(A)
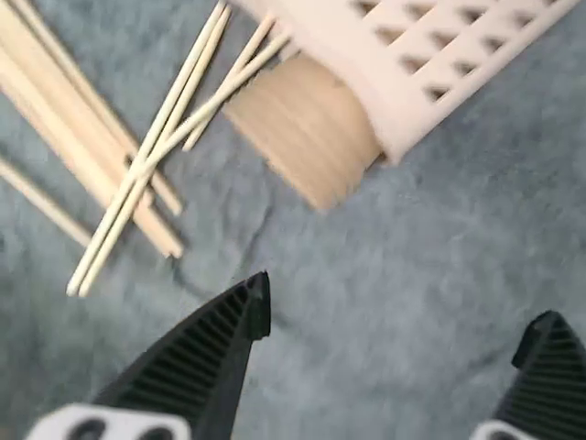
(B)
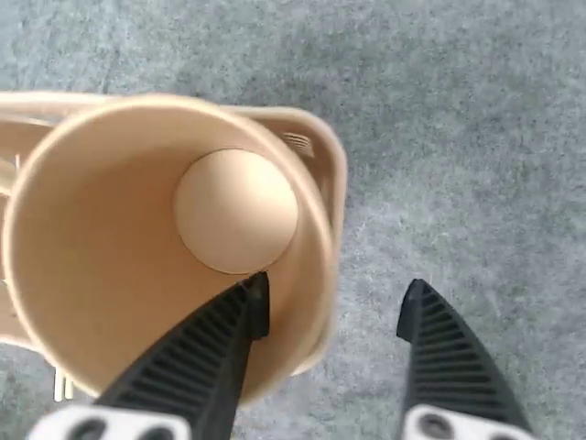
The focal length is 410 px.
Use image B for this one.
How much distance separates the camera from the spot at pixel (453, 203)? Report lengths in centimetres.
Its depth is about 26.2 cm.
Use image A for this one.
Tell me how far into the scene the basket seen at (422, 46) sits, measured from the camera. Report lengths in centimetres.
Close to 16.9 cm.
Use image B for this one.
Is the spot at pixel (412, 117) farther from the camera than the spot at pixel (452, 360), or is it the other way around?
The spot at pixel (412, 117) is further away.
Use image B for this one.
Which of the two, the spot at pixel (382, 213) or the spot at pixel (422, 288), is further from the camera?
I'd go with the spot at pixel (382, 213).
